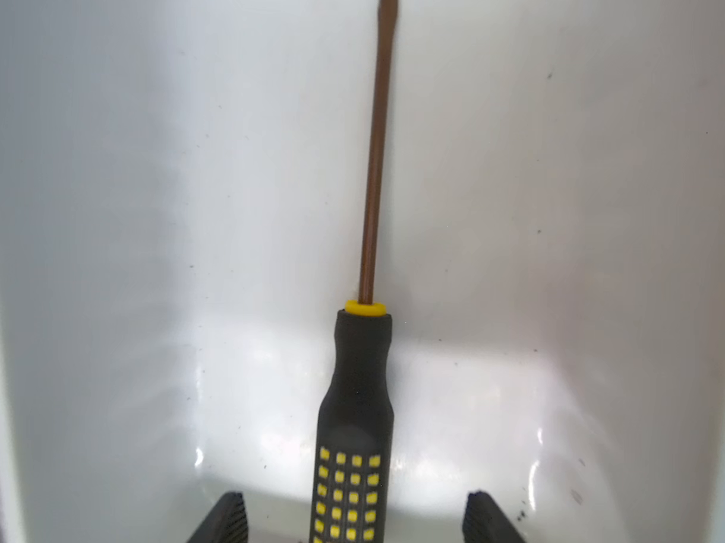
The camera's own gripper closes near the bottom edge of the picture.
Would you say the screwdriver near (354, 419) is less than 2 centimetres from the gripper's fingertips?
Answer: No.
